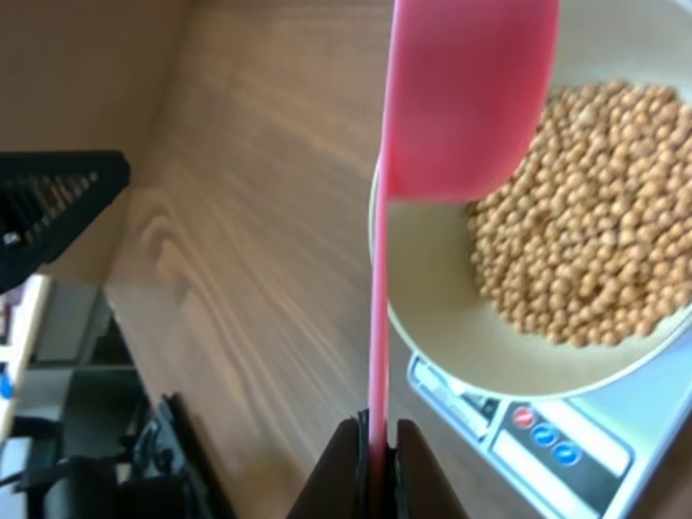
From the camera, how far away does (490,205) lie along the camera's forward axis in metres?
0.271

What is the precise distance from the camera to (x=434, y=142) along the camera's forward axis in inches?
4.21

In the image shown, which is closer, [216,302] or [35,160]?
[35,160]

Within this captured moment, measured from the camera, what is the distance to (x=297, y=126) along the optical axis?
1.780 feet

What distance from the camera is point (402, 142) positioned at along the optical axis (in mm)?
106

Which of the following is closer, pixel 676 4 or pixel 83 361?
pixel 676 4

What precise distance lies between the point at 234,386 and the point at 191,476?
3.90 inches

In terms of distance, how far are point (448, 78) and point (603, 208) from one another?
0.508 ft

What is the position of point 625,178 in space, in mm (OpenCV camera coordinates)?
(120, -35, 221)

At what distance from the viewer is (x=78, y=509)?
0.459 m

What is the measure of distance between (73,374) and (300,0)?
9.488 feet

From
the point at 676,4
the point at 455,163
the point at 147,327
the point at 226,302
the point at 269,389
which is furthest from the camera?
the point at 147,327

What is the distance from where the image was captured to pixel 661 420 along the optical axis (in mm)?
226

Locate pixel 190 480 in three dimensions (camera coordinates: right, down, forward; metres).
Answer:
(-0.156, 0.223, 0.553)

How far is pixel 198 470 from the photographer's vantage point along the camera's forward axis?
22.72 inches

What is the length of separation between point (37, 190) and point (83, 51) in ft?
2.178

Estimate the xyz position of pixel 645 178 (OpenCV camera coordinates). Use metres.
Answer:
(0.126, -0.034, 0.215)

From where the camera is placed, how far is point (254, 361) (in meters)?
0.542

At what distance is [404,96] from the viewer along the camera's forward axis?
10.1cm

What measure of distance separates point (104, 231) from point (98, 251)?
0.039 m

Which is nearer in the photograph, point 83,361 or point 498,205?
point 498,205

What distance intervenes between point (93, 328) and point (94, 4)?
232.3cm

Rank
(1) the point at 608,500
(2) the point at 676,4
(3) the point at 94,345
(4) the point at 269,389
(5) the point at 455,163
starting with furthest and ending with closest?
(3) the point at 94,345, (4) the point at 269,389, (1) the point at 608,500, (2) the point at 676,4, (5) the point at 455,163
